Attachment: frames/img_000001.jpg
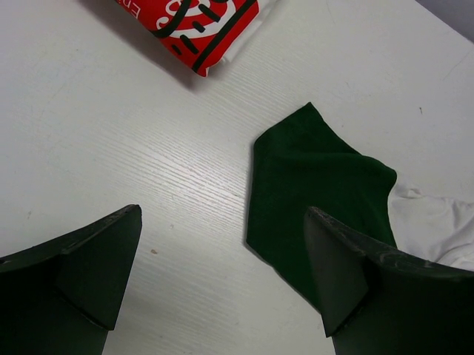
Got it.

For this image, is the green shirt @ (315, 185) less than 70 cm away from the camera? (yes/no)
yes

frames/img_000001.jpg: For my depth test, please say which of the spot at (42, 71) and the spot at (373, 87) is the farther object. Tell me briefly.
Looks like the spot at (373, 87).

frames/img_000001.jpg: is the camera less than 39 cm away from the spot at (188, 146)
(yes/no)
yes

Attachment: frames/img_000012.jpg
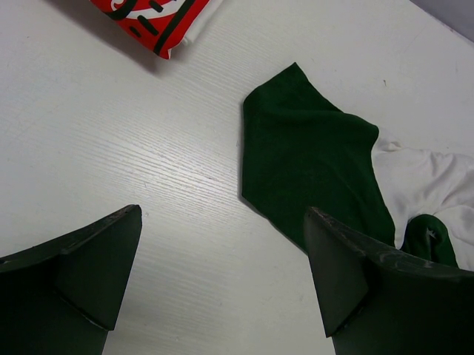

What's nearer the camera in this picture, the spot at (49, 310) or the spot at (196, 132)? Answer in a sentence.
The spot at (49, 310) is closest.

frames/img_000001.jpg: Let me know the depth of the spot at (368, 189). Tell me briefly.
About 35.9 cm from the camera.

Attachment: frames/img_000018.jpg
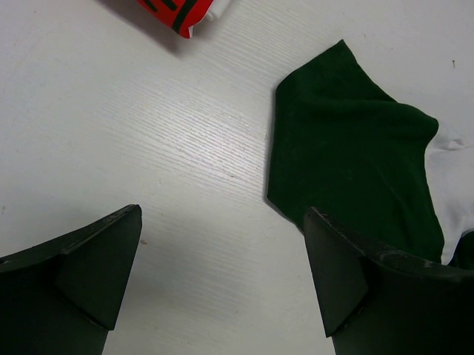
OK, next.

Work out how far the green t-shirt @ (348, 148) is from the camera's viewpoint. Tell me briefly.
30.5 cm or so.

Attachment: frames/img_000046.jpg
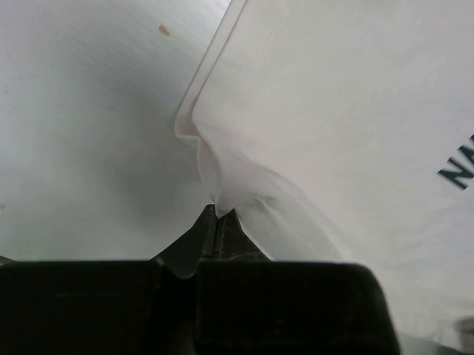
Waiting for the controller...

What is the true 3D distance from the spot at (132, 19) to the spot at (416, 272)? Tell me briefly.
30.2 cm

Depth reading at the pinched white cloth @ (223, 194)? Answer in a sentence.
It's 19.9 cm away.

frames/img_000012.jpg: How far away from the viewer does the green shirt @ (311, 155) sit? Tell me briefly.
35.7 cm, roughly.

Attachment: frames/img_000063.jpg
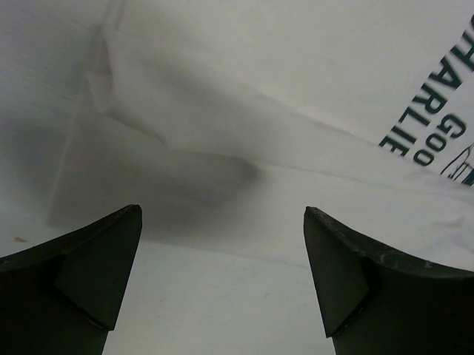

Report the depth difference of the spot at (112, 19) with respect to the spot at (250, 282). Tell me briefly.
-12.4 cm.

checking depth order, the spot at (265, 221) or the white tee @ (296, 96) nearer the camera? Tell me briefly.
The white tee @ (296, 96).

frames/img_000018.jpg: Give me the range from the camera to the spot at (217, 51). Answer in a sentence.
The camera is 27.6 cm from the spot at (217, 51).

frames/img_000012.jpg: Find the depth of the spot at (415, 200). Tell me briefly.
39.4 cm or so.

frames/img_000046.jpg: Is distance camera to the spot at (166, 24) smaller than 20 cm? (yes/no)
yes

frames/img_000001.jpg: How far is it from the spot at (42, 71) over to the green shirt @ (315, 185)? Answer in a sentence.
I get 30.6 cm.

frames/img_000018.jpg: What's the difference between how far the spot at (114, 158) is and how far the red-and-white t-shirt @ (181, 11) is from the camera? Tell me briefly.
Looks like 3.4 cm.

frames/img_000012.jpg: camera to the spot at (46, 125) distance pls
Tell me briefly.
Depth: 26.5 cm.

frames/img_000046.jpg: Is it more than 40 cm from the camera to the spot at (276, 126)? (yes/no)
no

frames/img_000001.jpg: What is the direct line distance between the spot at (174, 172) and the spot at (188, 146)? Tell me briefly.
Best guess: 3.1 cm.

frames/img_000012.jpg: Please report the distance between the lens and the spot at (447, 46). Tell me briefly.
48.7 cm, roughly.

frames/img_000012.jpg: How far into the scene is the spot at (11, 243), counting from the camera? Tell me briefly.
Looks like 24.5 cm.

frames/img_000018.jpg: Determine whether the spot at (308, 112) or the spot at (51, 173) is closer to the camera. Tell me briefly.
Looks like the spot at (51, 173).

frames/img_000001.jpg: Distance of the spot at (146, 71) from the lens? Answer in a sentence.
I'd estimate 30.4 cm.

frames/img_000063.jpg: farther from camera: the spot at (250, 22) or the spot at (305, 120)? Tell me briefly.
The spot at (305, 120), I'd say.

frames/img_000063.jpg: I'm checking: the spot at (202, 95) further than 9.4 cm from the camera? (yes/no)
yes

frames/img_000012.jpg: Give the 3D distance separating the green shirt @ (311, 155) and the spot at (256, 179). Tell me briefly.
Somewhere around 8.4 cm.

